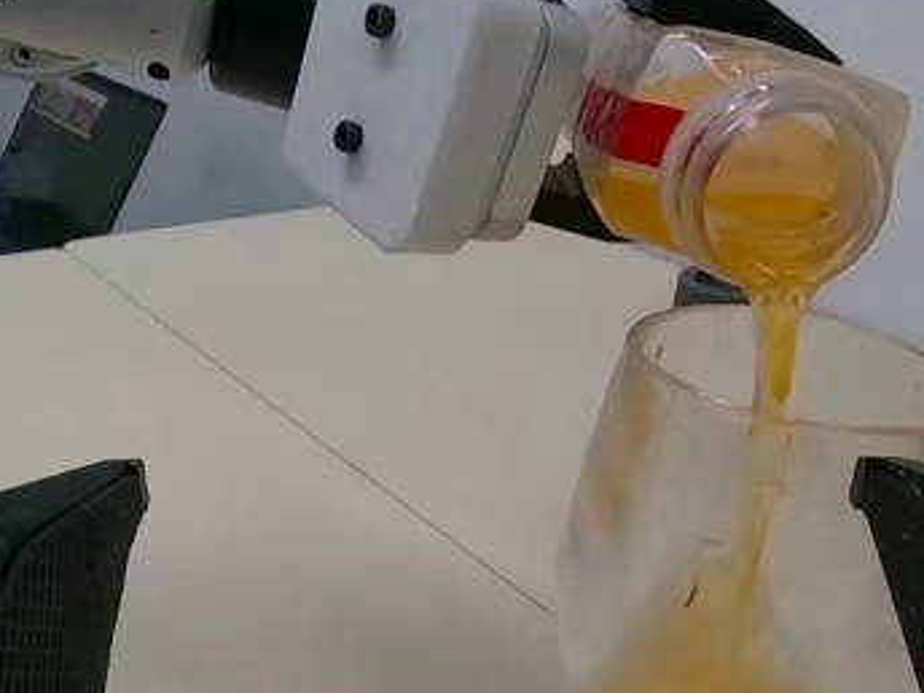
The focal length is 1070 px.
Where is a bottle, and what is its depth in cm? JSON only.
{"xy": [734, 151], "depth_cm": 16.5}
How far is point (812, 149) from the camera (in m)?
0.165
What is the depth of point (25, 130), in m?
1.039
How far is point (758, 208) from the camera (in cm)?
16.8
